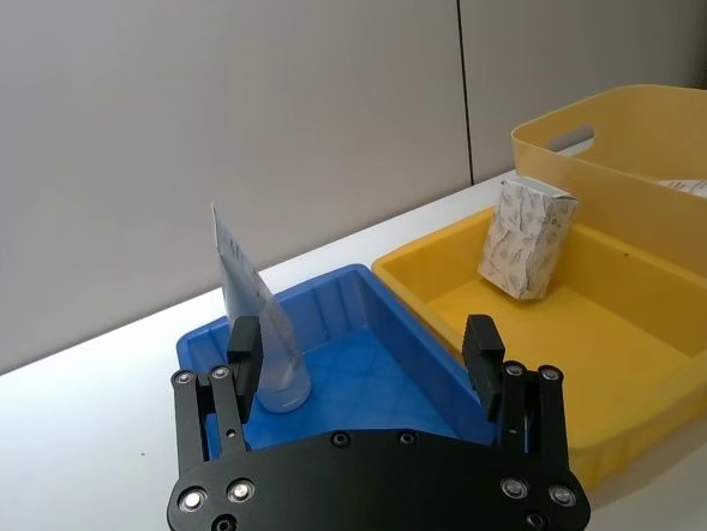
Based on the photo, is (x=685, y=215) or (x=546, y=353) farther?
(x=546, y=353)

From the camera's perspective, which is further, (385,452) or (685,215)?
(685,215)

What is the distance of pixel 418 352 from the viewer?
1.078ft

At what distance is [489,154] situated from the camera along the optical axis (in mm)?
650

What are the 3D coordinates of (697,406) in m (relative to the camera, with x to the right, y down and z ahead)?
(0.223, 0.091, 0.304)

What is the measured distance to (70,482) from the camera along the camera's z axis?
1.171ft

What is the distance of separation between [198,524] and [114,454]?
33.3 centimetres

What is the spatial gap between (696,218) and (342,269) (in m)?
0.255

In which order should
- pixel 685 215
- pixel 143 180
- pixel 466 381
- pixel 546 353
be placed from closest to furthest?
pixel 466 381 < pixel 685 215 < pixel 546 353 < pixel 143 180

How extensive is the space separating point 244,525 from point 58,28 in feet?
1.376

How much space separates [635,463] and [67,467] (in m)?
0.416

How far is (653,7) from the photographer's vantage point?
660mm

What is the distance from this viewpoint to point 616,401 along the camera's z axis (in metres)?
0.329

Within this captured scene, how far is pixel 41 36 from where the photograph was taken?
0.367 m

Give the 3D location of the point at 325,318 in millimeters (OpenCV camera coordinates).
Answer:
(-23, 45, 401)

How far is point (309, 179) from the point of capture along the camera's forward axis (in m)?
0.537

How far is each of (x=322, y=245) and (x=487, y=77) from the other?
0.944 ft

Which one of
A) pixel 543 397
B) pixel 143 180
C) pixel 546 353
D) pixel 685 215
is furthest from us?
pixel 143 180

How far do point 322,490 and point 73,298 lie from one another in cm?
46.3

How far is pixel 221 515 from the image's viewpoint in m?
0.103

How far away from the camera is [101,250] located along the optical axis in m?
0.467

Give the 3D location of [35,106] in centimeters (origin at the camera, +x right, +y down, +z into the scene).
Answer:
(-26.3, -13.2, 38.5)
